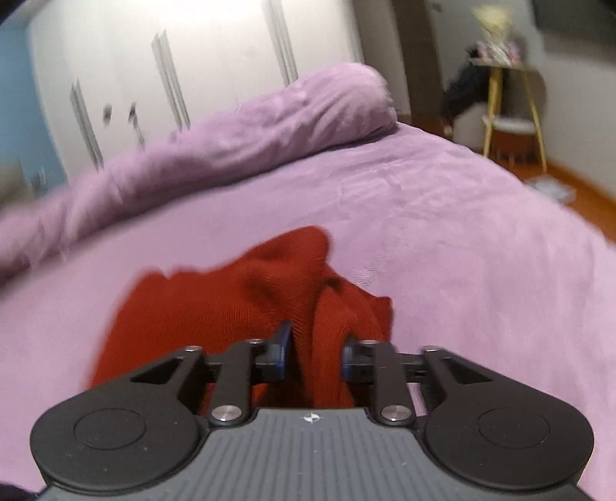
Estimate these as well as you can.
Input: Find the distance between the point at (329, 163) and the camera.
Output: 55 cm
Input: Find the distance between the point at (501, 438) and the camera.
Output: 4 cm
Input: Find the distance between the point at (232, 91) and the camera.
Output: 165 cm
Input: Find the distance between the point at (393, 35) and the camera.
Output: 205 cm
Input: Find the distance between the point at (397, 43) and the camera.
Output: 211 cm
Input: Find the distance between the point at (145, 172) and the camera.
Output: 59 cm
